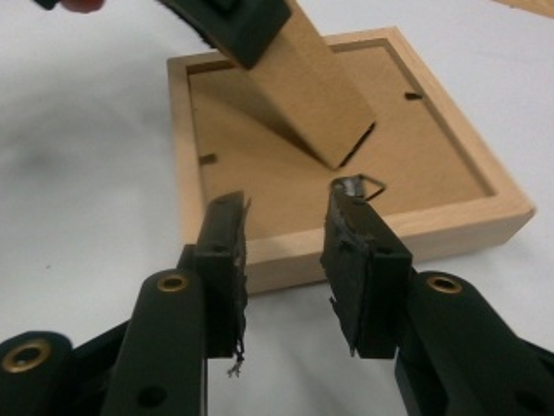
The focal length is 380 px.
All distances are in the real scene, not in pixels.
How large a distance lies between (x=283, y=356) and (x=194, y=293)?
0.250 ft

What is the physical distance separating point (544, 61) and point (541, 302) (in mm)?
182

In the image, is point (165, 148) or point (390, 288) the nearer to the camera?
point (390, 288)

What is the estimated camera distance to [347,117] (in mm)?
151

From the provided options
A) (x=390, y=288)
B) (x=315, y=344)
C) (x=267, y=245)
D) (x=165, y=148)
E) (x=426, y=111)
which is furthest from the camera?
(x=165, y=148)

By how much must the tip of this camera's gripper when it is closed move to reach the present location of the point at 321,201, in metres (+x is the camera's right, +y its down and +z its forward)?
(0.015, -0.009, 0.024)

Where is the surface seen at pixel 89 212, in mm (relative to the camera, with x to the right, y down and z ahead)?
(-86, 2, 167)

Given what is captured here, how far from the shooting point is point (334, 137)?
0.150 metres

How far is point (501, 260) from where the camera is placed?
6.27 inches

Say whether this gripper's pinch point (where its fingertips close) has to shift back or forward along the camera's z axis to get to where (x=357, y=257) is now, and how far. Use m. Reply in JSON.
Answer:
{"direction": "back", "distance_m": 0.034}

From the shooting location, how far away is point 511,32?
27.8 centimetres

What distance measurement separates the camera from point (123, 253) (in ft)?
0.504

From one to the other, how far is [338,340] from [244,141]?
87 millimetres

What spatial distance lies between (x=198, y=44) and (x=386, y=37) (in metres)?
0.133

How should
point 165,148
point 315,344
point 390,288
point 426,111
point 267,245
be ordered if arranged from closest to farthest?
point 390,288 → point 267,245 → point 315,344 → point 426,111 → point 165,148

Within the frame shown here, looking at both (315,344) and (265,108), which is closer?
(315,344)

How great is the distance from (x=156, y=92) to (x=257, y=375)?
0.570ft

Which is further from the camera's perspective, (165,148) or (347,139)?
(165,148)

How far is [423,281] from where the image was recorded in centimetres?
7.2

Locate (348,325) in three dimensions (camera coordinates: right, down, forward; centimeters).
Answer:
(1.5, 2.5, 8.3)

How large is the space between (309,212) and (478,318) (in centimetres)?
7.6

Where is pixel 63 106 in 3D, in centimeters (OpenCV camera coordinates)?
(-12.7, -6.0, 21.4)

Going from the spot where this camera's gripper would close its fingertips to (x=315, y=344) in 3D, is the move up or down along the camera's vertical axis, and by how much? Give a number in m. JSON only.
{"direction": "down", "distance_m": 0.042}

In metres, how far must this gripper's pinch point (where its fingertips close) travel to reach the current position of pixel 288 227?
0.011

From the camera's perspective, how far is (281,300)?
0.473 ft

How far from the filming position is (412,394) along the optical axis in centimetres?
6.6

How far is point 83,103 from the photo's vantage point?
0.711 ft
